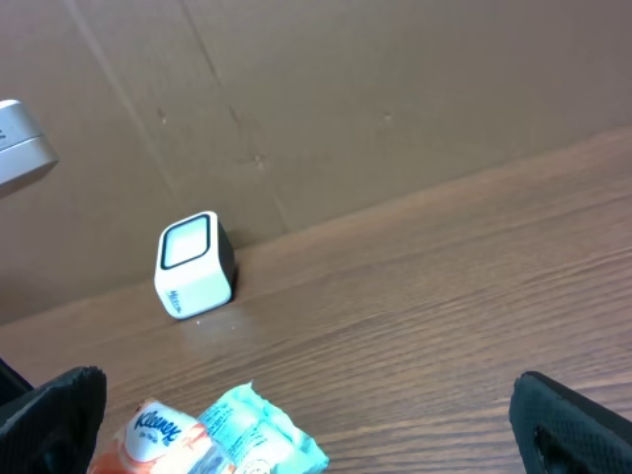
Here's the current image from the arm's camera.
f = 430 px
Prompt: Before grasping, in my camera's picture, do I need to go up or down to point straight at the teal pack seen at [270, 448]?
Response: down

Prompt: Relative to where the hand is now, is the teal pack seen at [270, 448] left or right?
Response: left

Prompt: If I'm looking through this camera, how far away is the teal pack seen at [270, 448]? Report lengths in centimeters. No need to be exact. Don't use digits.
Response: nineteen centimetres

